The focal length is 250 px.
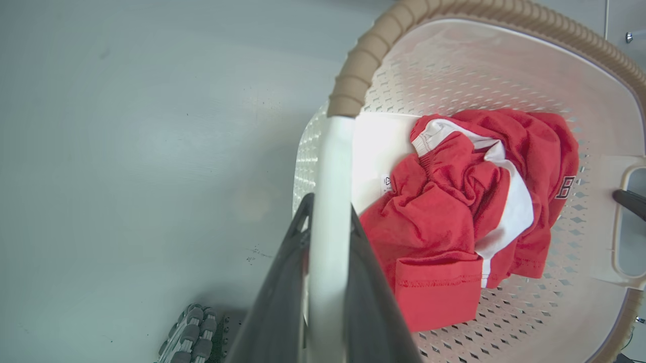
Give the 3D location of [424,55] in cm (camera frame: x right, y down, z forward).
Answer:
(5.9, -8.2, 14.4)

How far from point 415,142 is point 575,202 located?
156 mm

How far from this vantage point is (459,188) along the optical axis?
0.20 metres

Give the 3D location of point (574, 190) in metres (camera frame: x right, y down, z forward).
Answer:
(0.225, -0.003, 0.214)

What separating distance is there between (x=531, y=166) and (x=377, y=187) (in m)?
0.13

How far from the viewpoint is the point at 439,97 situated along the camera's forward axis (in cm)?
20.1

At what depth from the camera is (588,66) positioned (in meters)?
0.15

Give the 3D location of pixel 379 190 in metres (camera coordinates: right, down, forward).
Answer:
(0.052, -0.003, 0.232)

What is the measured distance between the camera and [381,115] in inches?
8.70

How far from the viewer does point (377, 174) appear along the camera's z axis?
0.23m

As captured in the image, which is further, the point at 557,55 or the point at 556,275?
the point at 556,275

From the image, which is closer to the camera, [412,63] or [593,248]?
[412,63]

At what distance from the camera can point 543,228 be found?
0.21 m

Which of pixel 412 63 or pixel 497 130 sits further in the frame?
pixel 497 130

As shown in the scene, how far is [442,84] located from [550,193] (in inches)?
5.43

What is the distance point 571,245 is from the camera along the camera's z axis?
0.742 feet

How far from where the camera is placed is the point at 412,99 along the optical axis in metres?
0.20

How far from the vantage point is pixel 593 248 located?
21.5cm

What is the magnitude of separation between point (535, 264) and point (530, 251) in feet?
0.05

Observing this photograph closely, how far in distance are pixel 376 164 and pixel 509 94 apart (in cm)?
12.0
